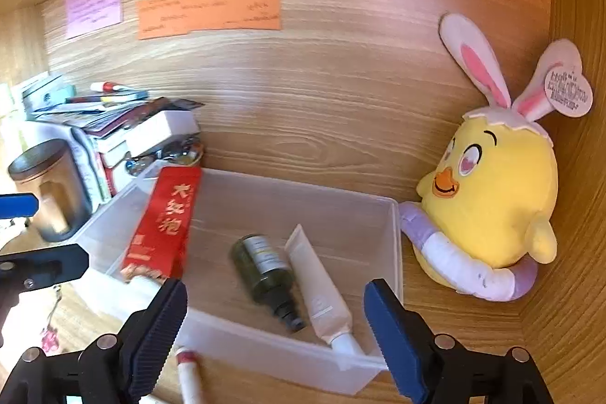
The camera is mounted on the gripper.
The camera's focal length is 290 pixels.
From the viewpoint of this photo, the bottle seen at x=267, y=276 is 223mm away.
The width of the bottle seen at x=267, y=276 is 39mm.
